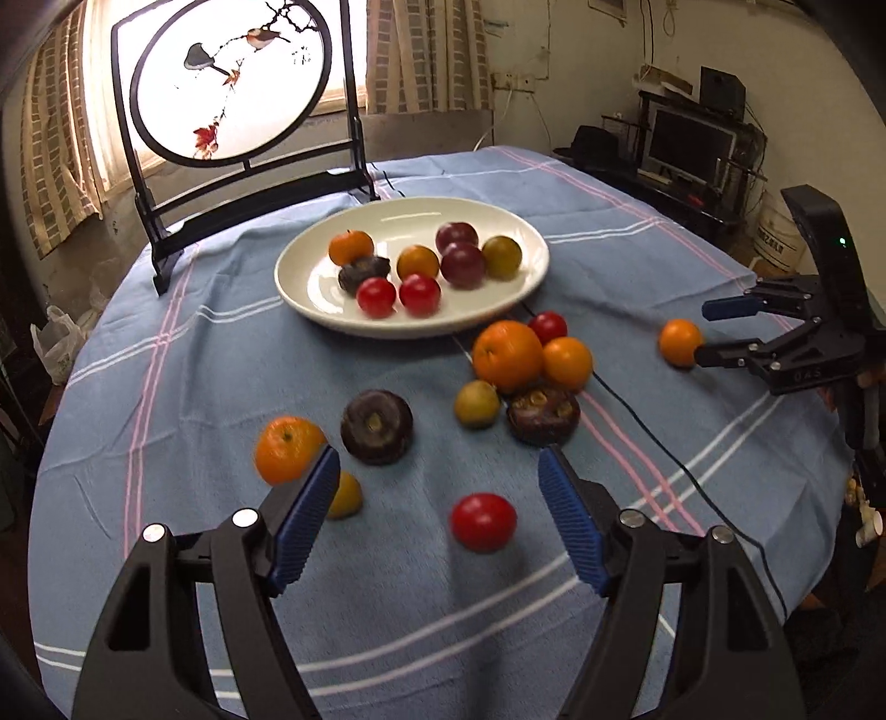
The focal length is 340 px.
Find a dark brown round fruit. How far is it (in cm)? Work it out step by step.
Position in the image: (376, 423)
Edge pixels: (340, 427), (412, 427)
Size in pixels = 412 - 340 = 72 px
Physical size ≈ 4.0 cm
Depth = focal length · physical size / size in pixels = 340 · 4.0 / 72 = 18.9 cm
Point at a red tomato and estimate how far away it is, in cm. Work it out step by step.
Position in the image: (420, 293)
Edge pixels: (400, 289), (439, 302)
Size in pixels = √((439 - 400)² + (302 - 289)²) = 41 px
Physical size ≈ 3.1 cm
Depth = focal length · physical size / size in pixels = 340 · 3.1 / 41 = 25.7 cm
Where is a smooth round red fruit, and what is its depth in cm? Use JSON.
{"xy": [484, 518], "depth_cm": 13.7}
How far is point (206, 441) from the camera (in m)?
0.185
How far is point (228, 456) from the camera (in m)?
0.181
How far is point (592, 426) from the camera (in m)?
0.192
